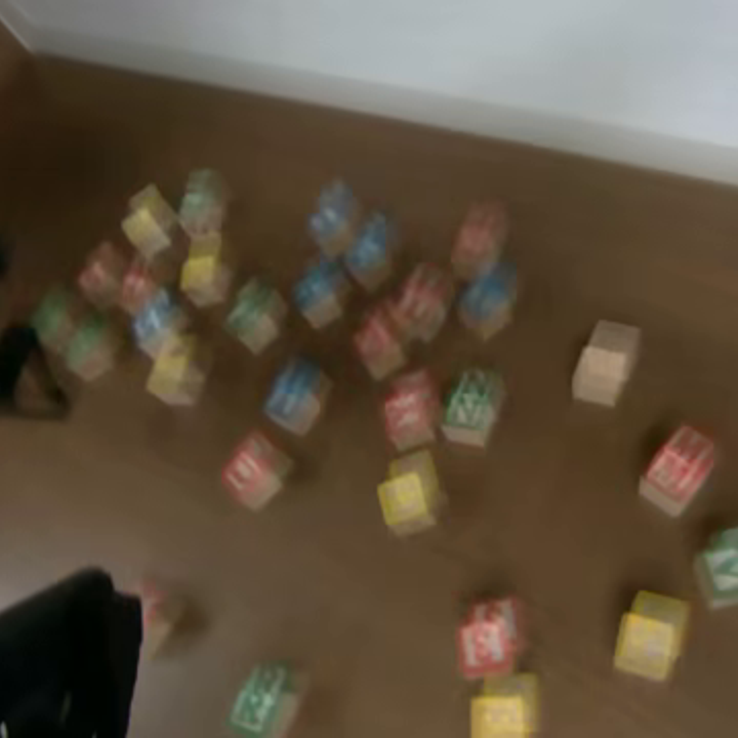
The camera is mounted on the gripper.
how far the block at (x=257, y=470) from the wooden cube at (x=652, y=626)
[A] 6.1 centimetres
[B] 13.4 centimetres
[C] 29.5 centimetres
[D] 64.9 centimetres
[C]
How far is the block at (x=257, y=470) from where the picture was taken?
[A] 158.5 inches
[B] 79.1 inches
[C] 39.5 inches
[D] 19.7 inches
[D]
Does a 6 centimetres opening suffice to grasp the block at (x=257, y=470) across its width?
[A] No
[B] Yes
[B]
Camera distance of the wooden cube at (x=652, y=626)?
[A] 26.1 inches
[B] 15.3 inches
[B]
